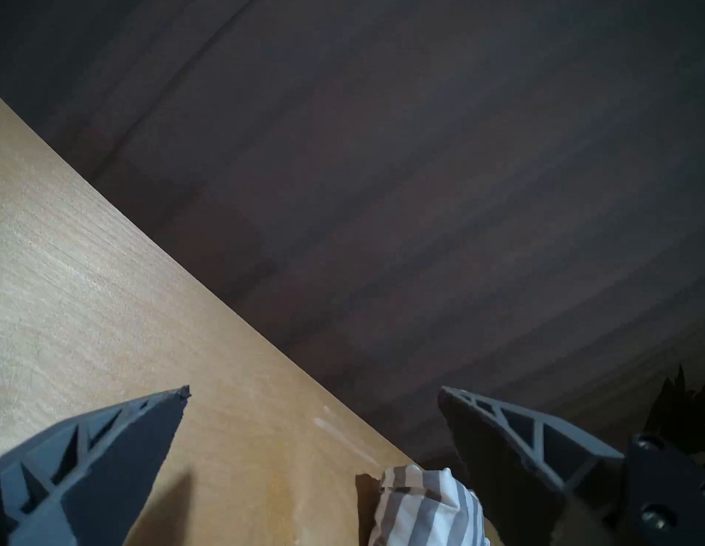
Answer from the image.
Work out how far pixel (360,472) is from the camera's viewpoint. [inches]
roughly 13.5 inches
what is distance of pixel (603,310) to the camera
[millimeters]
roughly 987 millimeters
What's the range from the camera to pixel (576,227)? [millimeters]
roughly 854 millimeters
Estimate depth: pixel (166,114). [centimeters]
roughly 70.0 centimeters
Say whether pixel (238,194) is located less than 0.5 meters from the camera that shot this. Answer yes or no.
no
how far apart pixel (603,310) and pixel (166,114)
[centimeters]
roughly 121.8 centimeters
